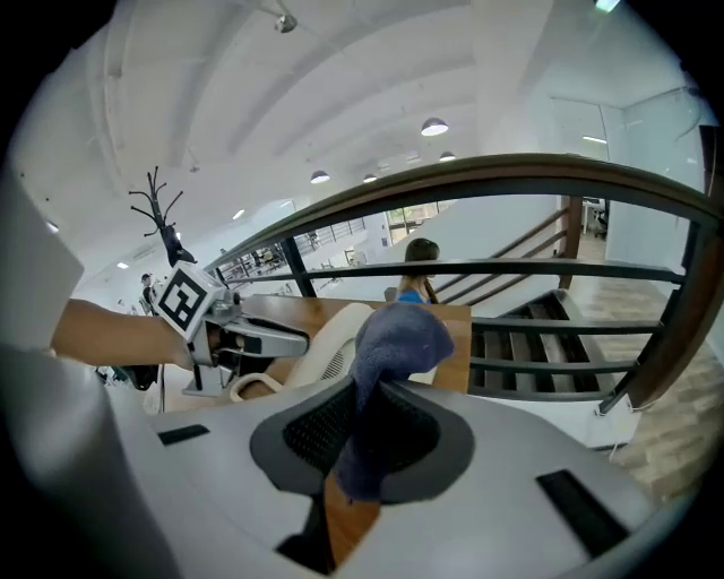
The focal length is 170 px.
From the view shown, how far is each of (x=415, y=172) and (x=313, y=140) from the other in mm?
5818

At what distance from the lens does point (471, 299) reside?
6.464ft

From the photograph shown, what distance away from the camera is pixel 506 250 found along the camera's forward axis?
1.54m

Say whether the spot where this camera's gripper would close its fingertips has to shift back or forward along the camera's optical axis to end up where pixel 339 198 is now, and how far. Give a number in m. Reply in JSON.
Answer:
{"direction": "forward", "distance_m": 0.306}

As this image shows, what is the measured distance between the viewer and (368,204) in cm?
39.1

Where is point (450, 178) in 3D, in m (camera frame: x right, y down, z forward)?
(0.170, -0.226, 0.280)

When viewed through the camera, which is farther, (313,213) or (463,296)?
(463,296)

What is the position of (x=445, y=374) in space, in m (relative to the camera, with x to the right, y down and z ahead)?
(0.108, 0.110, 0.204)

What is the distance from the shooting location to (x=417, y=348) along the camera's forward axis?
0.339ft

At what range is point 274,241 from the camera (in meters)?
0.66

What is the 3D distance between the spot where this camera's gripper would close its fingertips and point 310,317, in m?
0.39

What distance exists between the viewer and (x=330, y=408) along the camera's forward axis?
76 millimetres

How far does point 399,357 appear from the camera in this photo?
10.0 cm

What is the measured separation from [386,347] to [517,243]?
7.176 ft

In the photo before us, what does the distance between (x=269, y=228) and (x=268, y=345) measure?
0.63 m

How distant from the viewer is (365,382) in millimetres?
96

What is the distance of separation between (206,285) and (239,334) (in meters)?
0.06

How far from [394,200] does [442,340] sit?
1.150 ft

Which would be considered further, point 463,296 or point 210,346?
point 463,296

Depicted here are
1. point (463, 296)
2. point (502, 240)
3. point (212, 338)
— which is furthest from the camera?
point (463, 296)

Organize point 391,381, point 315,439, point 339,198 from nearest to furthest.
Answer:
point 315,439
point 391,381
point 339,198

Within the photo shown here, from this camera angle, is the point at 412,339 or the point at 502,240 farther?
the point at 502,240

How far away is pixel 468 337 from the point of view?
245 millimetres

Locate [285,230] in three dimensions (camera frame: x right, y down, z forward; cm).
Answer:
(-29.0, -23.0, 57.8)

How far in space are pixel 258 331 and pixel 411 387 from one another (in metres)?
0.17

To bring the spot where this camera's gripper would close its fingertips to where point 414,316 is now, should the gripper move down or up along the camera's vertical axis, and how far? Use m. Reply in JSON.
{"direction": "up", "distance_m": 0.037}

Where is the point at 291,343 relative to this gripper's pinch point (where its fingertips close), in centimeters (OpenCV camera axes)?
(-7.9, 0.7, 8.1)
